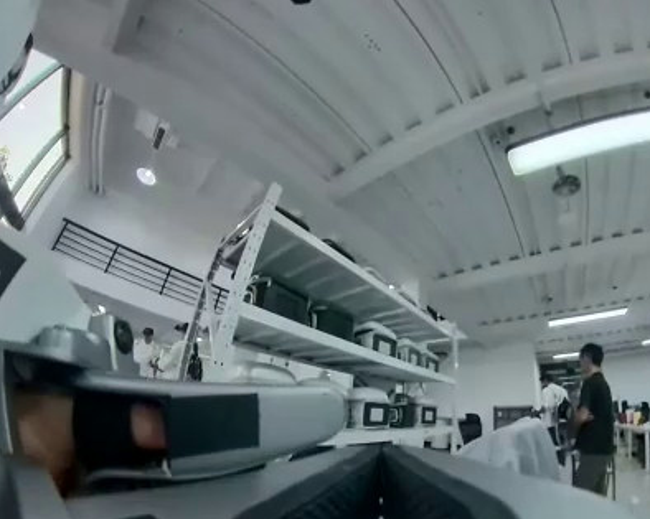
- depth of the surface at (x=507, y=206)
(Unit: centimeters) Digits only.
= 190.8
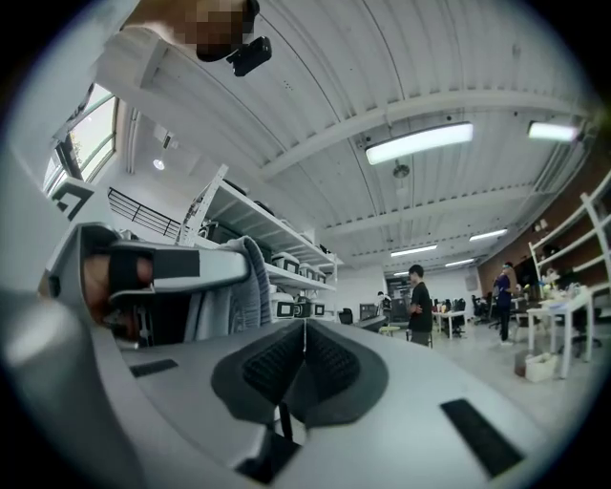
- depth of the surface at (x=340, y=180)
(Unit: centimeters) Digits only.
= 207.0
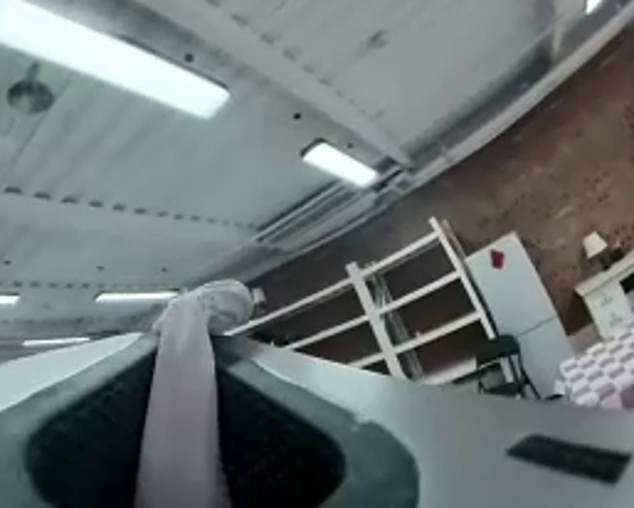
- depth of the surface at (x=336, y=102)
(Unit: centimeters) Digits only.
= 266.8
